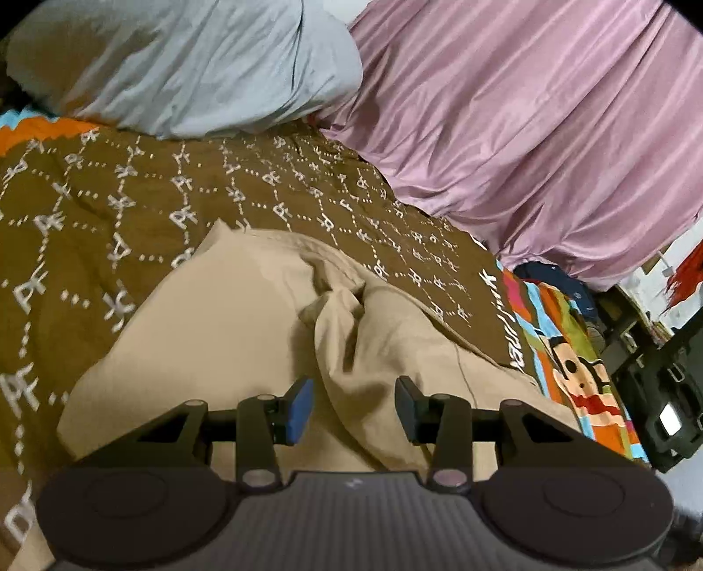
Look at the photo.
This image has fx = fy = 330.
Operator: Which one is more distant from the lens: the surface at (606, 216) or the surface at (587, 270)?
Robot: the surface at (587, 270)
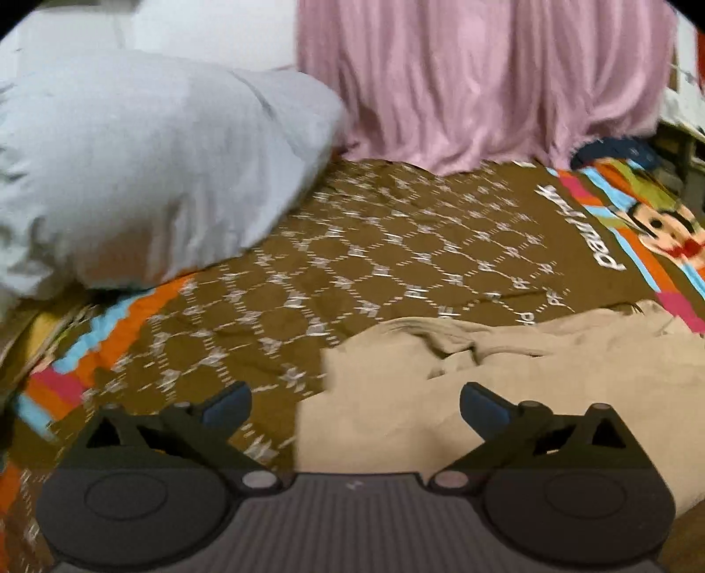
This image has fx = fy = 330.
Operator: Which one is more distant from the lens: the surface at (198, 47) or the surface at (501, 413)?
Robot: the surface at (198, 47)
